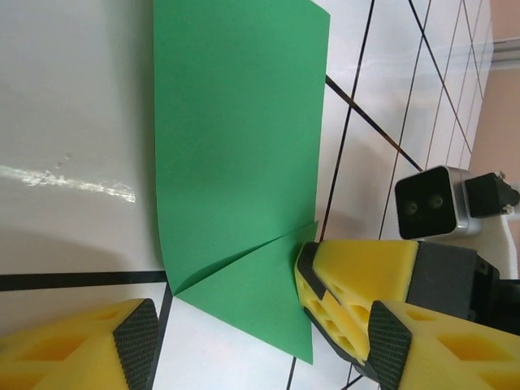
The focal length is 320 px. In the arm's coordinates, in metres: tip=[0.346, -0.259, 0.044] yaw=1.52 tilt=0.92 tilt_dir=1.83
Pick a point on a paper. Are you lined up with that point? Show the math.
Paper: pixel (236, 138)
Going straight down, the gripper lands at: (191, 281)
Offset right in the image ~ 0.023 m
Offset up in the image ~ 0.048 m
Image right, in the arm's axes = (cos(yaw), sin(yaw)) = (cos(1.52), sin(1.52)) = (0.051, 0.999)
Image up, in the arm's axes = (-sin(yaw), cos(yaw)) = (-0.999, 0.051)
Move = offset right * image right + offset up * image up = 0.023 * (0.051, 0.999) + 0.048 * (-0.999, 0.051) = (-0.047, 0.025) m
New position = tip + move = (0.346, -0.259) + (-0.047, 0.025) = (0.299, -0.234) m
Distance to move = sqrt((-0.047)**2 + 0.025**2) = 0.053 m
Lined up (within 0.02 m)? 0.053 >= 0.02, so no
